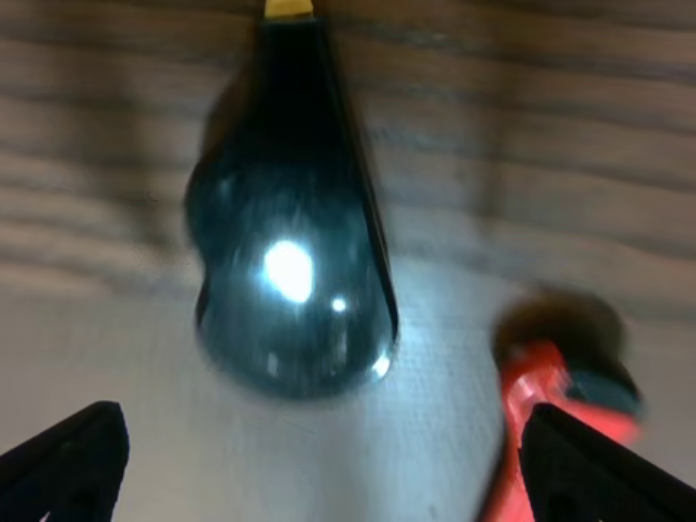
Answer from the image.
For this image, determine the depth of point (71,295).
Its depth is about 11.9 cm.

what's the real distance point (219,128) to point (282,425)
9.7 cm or so.

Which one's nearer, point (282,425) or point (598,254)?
I'd say point (598,254).

